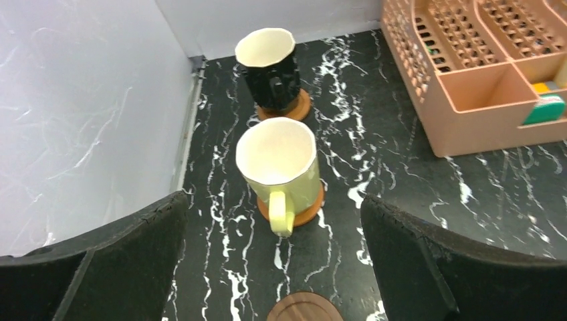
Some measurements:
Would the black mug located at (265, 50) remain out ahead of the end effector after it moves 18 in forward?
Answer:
no
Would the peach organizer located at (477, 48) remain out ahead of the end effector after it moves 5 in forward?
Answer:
yes
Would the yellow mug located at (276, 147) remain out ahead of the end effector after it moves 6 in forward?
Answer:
no
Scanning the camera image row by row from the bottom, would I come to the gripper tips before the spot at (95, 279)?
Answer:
no
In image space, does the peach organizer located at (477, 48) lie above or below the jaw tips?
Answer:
above
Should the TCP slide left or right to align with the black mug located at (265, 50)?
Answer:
left
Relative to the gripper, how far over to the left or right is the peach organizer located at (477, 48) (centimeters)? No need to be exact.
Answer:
27 cm to the right
